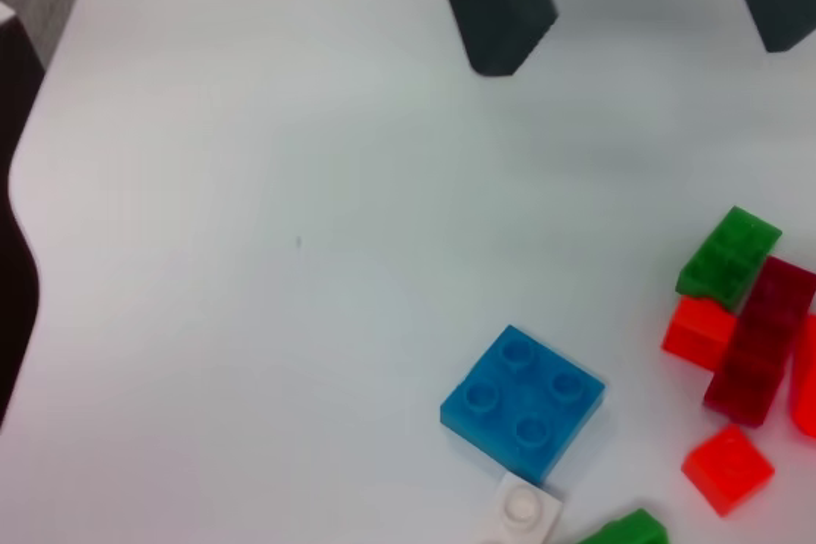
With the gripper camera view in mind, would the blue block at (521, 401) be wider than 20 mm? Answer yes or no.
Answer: yes
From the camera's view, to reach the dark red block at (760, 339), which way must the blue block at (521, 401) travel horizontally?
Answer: right
